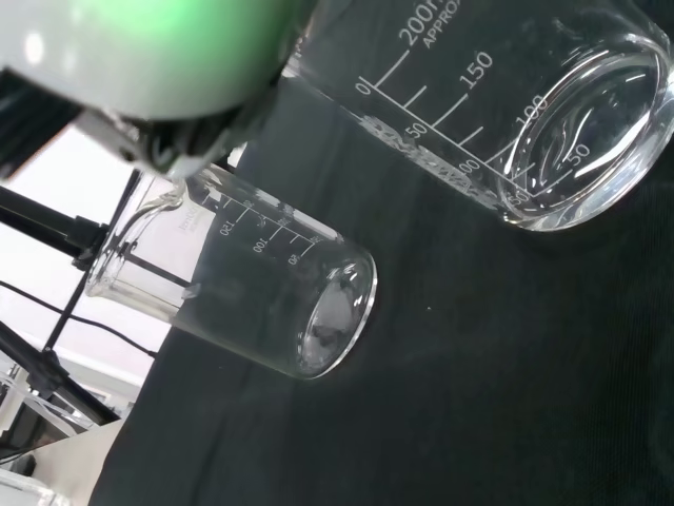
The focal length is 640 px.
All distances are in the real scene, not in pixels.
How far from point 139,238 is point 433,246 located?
10.3 centimetres

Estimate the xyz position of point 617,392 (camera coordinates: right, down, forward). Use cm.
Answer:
(5.9, 2.9, 13.7)

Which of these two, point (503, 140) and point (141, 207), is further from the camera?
point (141, 207)

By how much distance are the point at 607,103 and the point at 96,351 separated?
2.118 metres

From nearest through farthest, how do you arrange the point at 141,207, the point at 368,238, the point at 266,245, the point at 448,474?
the point at 448,474
the point at 141,207
the point at 266,245
the point at 368,238

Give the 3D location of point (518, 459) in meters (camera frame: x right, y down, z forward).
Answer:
(0.042, 0.048, 0.152)

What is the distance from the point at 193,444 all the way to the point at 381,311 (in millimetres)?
172

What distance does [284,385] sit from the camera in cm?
28.8

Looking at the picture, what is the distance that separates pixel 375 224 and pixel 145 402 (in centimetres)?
29.8

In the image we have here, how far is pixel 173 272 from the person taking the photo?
230 millimetres

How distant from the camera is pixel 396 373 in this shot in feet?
0.703

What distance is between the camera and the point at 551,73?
0.146 metres

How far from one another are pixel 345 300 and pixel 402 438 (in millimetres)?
81

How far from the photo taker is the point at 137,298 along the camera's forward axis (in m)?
0.231

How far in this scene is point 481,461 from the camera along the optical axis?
16.2cm

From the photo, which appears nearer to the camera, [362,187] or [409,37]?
[409,37]

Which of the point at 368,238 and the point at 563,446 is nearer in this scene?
the point at 563,446

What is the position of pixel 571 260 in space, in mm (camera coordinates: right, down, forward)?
(60, 2, 168)

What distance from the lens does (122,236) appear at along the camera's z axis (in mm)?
216

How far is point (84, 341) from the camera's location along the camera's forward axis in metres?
2.044

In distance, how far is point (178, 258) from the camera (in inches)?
9.02

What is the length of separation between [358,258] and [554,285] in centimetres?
10.9

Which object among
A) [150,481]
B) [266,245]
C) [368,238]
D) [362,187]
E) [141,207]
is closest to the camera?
[141,207]
